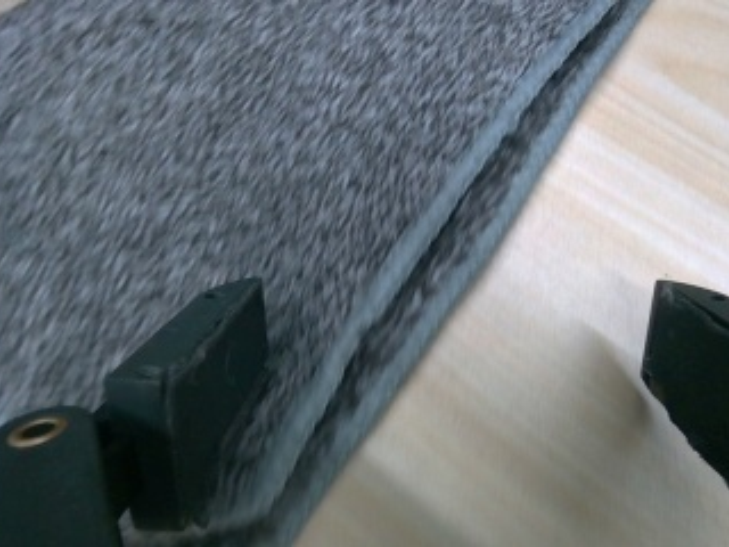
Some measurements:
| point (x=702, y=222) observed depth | 11.2 cm |
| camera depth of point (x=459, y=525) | 9.4 cm |
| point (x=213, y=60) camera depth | 13.2 cm |
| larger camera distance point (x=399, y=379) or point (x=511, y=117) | Point (x=511, y=117) |
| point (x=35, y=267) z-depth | 10.7 cm |
